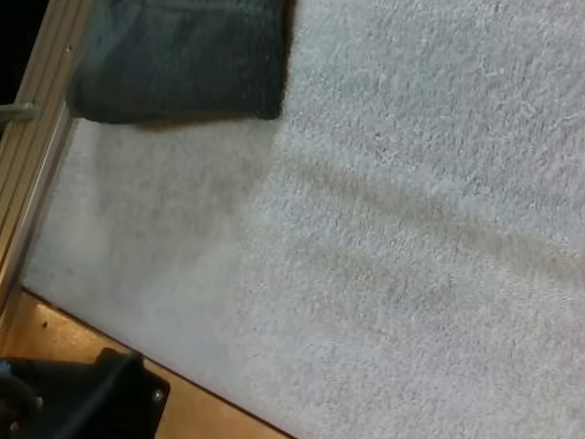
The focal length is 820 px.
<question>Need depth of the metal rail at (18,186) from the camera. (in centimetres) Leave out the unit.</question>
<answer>53.0</answer>
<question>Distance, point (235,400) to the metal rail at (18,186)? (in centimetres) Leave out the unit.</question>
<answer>23.3</answer>
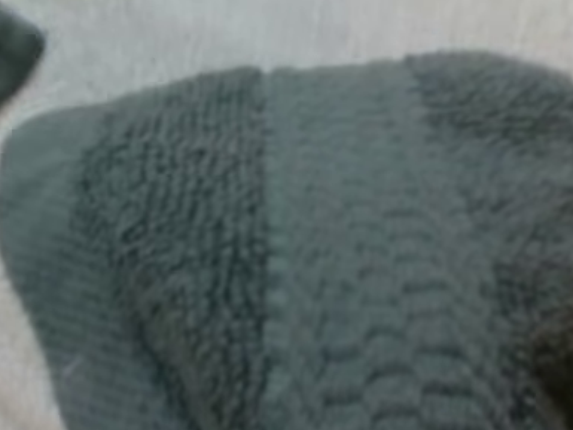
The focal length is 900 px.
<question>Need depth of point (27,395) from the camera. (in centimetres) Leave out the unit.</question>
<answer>46.5</answer>
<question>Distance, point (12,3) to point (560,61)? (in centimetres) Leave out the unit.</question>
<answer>31.7</answer>
